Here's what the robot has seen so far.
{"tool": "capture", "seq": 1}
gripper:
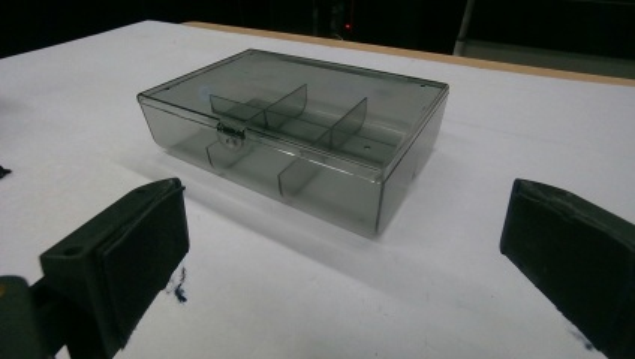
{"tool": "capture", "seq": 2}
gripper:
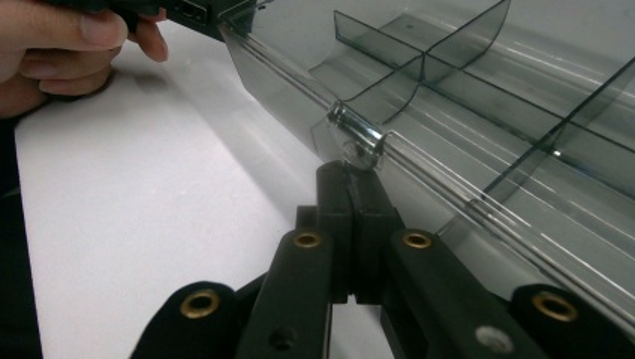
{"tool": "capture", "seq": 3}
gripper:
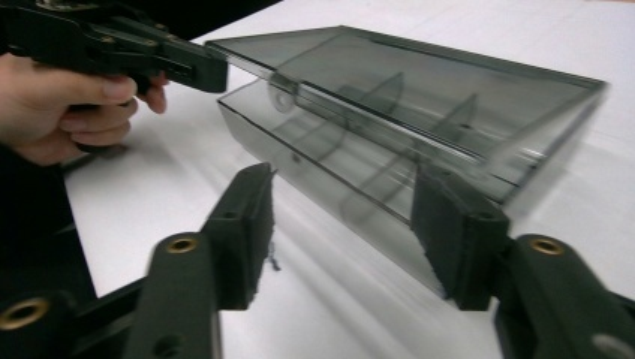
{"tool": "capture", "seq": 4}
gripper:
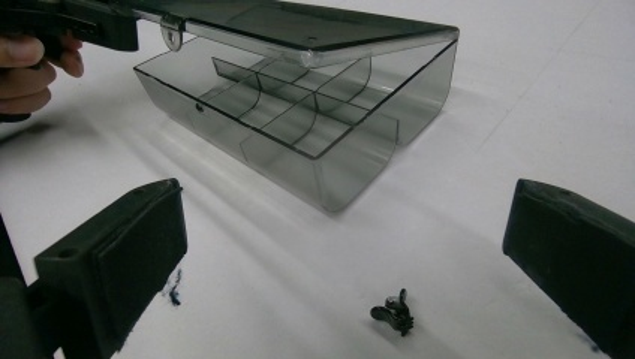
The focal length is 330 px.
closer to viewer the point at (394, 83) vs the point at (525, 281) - The point at (525, 281)
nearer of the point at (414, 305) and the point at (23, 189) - The point at (414, 305)
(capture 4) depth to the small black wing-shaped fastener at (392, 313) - 0.120 m
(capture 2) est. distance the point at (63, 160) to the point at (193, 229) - 0.098 m
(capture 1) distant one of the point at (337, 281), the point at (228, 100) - The point at (228, 100)
